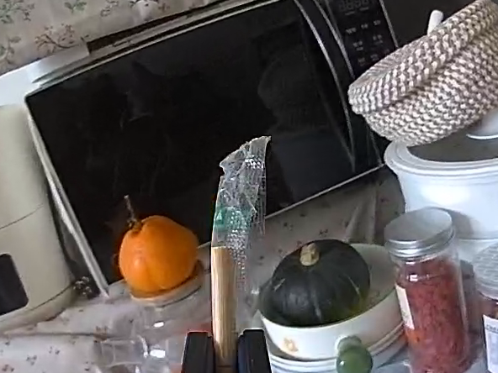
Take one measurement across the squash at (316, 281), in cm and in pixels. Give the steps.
True size: about 8.4 cm
Opposite edges: (316, 240), (316, 325)
Size in pixels = 325 - 240 = 85 px
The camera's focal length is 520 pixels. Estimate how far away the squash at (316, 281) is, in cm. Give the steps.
Distance from the camera = focal length * true size / size in pixels = 520 * 8.4 / 85 = 51.4 cm
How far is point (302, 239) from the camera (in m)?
0.68
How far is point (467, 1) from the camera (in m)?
0.67
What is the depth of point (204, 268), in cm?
53.8
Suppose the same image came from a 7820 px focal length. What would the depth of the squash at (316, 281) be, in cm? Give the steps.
Distance from the camera = focal length * true size / size in pixels = 7820 * 8.4 / 85 = 772.8 cm
